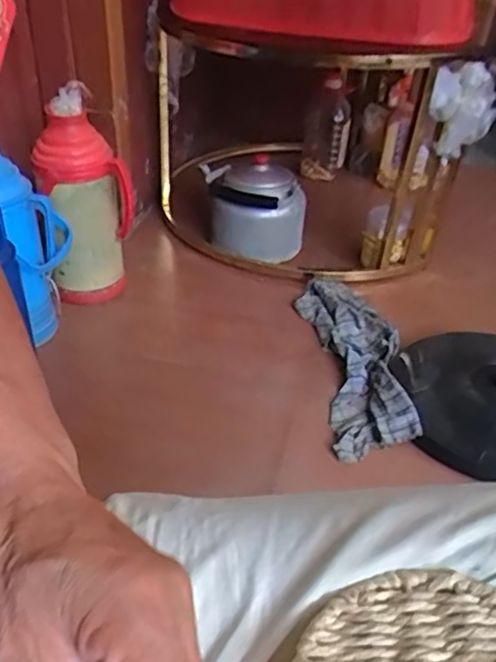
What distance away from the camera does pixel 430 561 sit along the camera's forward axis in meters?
0.277

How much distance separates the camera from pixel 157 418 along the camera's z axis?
1.116 m

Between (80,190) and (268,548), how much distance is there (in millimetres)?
982

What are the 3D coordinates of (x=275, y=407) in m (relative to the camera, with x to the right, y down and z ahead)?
(0.047, 0.138, 1.103)

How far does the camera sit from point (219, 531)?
30.9cm

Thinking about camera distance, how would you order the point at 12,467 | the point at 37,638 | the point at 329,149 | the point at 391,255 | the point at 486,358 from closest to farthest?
the point at 37,638
the point at 12,467
the point at 486,358
the point at 391,255
the point at 329,149

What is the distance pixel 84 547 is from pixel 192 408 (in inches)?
36.28

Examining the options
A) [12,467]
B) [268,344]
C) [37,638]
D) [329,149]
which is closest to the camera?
[37,638]

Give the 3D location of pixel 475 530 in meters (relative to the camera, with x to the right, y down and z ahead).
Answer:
(0.102, 0.090, 0.283)

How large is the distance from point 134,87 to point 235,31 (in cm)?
29.9

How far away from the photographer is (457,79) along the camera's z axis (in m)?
1.166

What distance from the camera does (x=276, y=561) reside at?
0.287 meters

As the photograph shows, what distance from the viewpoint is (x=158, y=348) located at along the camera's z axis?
1.291 meters

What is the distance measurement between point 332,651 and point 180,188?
4.567 feet

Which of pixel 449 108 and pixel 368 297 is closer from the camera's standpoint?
pixel 449 108

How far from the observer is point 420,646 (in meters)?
0.250

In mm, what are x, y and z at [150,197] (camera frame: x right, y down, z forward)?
(-242, -328, 1558)

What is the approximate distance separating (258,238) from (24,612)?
1251 mm

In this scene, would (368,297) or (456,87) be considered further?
(368,297)

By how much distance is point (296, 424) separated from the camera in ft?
3.497

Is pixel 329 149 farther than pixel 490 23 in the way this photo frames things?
Yes

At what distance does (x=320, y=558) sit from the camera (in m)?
0.282

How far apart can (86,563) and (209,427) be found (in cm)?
88.8
